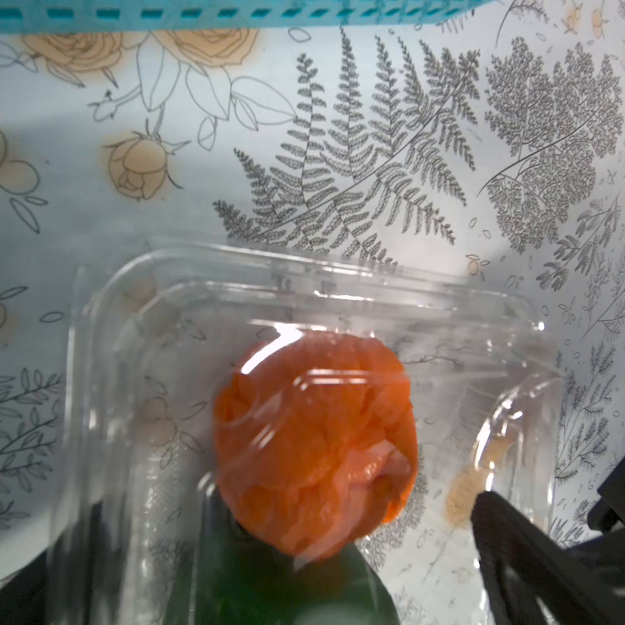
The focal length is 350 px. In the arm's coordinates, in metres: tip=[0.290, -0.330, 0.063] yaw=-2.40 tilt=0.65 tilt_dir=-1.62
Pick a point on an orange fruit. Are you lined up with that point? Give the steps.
Orange fruit: pixel (341, 488)
Going straight down, the gripper lands at: (296, 508)
Offset right in the image ≈ 0.012 m
Offset up in the image ≈ 0.004 m
Image right, in the arm's axes = (cos(yaw), sin(yaw)) = (cos(-2.40), sin(-2.40)) = (-0.737, -0.675)
Image up, in the arm's axes = (-sin(yaw), cos(yaw)) = (0.675, -0.737)
Move = offset right × image right + offset up × image up = 0.012 × (-0.737, -0.675) + 0.004 × (0.675, -0.737) = (-0.006, -0.011) m
Target = tip + move = (0.290, -0.330) + (-0.006, -0.011) = (0.284, -0.341) m
Distance to move = √((-0.006)² + (-0.011)²) = 0.013 m
Lined up (within 0.02 m)? 0.013 < 0.02, so yes
